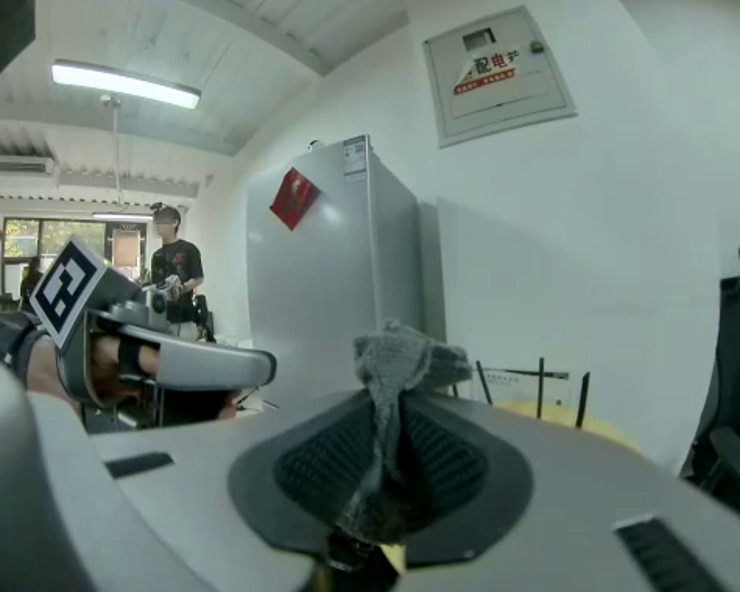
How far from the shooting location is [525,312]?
644mm

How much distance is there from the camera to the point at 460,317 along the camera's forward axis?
780mm

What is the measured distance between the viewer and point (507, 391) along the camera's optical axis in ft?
2.25

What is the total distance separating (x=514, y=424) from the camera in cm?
7.1

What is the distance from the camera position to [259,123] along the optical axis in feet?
6.99

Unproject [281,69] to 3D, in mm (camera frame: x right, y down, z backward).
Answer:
(-806, -1886, -1423)

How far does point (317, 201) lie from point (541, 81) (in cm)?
85.8

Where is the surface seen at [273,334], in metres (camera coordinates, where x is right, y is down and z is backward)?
(-0.327, 0.132, -0.778)

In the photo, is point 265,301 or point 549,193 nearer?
point 549,193

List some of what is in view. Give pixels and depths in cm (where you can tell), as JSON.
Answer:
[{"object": "grey cloth", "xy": [396, 370], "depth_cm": 10.1}, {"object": "person", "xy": [173, 254]}]

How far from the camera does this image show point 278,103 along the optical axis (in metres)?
1.85

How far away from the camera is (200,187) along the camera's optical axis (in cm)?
345.6

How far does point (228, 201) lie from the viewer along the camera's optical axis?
101.37 inches

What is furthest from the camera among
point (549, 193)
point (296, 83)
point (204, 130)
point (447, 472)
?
point (204, 130)

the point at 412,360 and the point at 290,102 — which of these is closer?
the point at 412,360

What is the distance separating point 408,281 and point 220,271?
9.319 ft

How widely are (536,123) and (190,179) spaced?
4.47m

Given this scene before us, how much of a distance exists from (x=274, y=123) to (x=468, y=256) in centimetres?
230.8
